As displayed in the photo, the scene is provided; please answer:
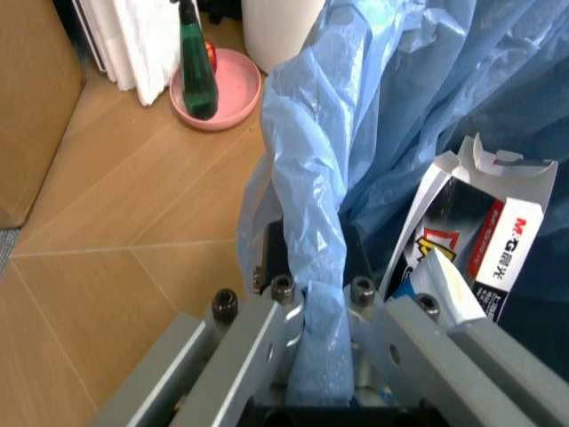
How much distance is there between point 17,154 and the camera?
0.494m

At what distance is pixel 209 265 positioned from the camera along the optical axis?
0.495 meters

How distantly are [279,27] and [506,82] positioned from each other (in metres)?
0.558

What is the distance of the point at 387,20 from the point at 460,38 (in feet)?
0.169

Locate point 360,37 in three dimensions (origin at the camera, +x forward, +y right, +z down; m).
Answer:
(0.108, 0.029, -0.050)

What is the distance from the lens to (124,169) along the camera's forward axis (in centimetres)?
57.6

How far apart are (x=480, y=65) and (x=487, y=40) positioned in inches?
0.42

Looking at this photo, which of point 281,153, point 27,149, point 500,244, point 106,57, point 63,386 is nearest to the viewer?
point 281,153

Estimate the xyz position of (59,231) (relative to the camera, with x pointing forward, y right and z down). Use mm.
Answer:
(510, -399, 22)

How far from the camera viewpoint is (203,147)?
2.009ft

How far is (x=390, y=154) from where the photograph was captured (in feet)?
0.613

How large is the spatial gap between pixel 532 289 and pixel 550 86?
0.095 metres

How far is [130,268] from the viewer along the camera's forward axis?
19.12 inches

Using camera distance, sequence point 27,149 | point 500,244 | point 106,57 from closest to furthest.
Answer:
point 500,244 < point 27,149 < point 106,57

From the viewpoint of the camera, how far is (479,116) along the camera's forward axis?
18.4 cm

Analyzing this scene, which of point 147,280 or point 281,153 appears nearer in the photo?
point 281,153

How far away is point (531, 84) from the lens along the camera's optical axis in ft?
0.516

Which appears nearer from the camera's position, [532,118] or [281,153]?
[281,153]

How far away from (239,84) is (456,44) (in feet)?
1.971

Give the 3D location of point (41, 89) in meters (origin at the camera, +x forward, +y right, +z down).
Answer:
(0.546, -0.461, -0.180)

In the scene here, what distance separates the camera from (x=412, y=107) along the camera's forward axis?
164 mm

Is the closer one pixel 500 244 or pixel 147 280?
pixel 500 244

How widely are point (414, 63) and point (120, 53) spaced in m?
0.652
